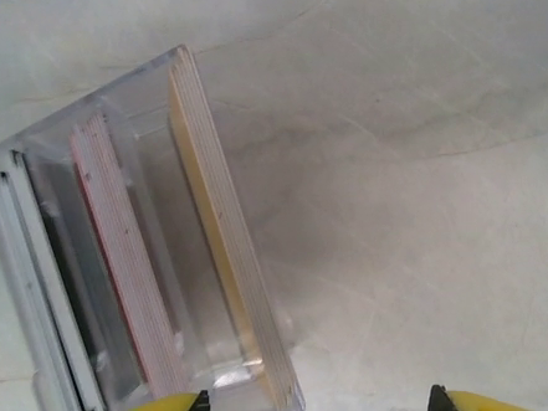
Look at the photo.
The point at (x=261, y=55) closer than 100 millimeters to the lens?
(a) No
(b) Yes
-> a
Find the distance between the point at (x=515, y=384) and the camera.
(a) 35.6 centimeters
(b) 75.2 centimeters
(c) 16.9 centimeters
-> c
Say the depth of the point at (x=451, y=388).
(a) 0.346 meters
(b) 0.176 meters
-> b
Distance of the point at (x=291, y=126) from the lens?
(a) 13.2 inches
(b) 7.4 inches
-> b
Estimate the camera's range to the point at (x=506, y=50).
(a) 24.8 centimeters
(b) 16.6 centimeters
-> b
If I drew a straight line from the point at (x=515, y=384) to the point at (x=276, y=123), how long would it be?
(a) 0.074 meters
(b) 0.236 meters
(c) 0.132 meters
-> c
